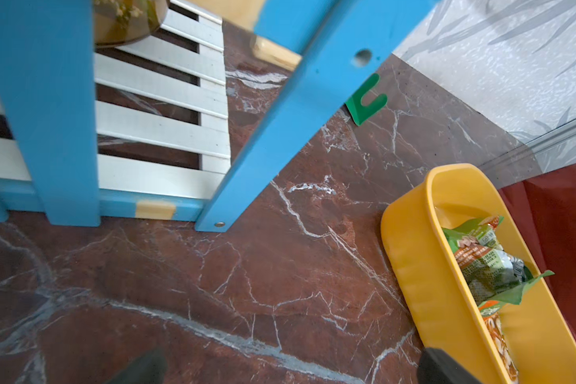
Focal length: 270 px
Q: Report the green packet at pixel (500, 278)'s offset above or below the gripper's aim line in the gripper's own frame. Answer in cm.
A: The up/down offset of the green packet at pixel (500, 278) from the tool axis, in the end effector's frame, is 8.1 cm down.
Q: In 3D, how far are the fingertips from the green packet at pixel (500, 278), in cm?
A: The green packet at pixel (500, 278) is located 25.8 cm from the end effector's fingertips.
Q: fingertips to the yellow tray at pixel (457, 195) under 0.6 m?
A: Yes
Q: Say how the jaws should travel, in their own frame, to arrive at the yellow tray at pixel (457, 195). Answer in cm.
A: The hand-frame displacement from the fingertips to the yellow tray at pixel (457, 195) is 19.9 cm right, 4.0 cm down and 23.0 cm forward.
